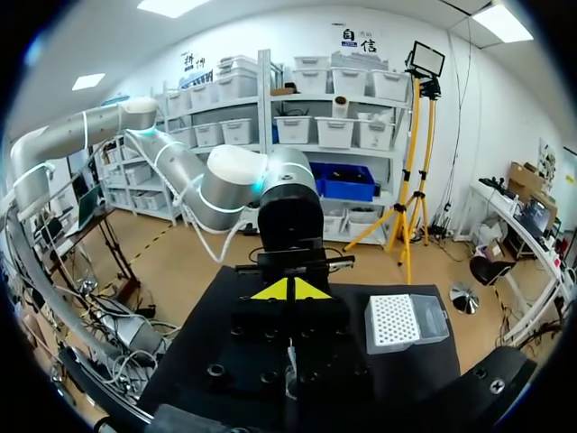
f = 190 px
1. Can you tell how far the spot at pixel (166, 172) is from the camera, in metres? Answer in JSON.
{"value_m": 0.347}
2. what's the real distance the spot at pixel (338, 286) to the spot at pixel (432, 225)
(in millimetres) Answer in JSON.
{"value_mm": 2195}
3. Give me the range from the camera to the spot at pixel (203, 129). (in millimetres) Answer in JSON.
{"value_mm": 1586}
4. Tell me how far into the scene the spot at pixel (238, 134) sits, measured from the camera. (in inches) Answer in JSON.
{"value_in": 60.7}
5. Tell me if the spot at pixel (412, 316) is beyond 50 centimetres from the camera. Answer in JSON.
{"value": false}
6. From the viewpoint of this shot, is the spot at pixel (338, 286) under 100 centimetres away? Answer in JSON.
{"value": true}
